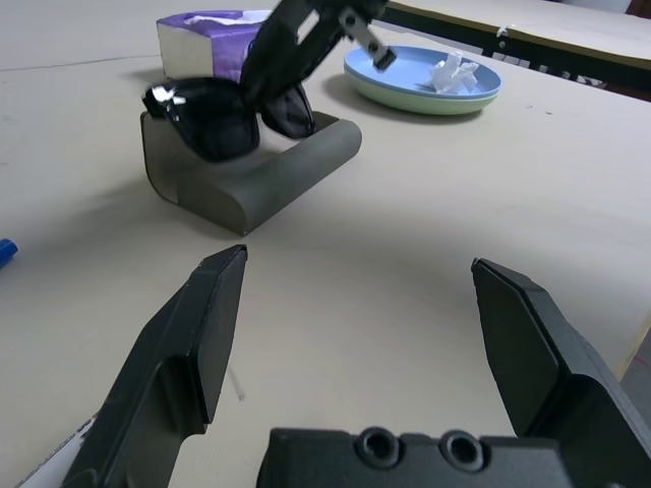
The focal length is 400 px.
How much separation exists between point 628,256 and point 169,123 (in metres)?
0.315

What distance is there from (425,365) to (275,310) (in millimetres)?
79

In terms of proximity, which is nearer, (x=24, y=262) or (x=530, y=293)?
(x=530, y=293)

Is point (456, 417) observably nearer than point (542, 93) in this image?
Yes

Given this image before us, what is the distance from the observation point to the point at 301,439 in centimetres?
6.0

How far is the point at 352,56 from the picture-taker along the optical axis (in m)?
0.511

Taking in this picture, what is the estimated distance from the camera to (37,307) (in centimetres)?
19.5

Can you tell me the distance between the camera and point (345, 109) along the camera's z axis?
0.445 metres

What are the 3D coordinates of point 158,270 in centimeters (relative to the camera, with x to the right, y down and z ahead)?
(-9.2, 1.5, 22.2)

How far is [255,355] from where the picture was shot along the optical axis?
0.610 ft

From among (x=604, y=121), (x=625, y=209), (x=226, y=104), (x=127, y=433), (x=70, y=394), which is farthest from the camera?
(x=604, y=121)

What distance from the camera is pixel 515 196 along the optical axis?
326mm

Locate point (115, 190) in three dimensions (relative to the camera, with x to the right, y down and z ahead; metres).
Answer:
(-0.145, -0.037, 0.277)

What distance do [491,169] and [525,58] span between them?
92.9 cm

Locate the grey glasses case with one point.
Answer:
(260, 172)

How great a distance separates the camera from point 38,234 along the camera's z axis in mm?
236

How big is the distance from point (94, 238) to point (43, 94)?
25.0cm

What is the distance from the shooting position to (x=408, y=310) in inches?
8.51
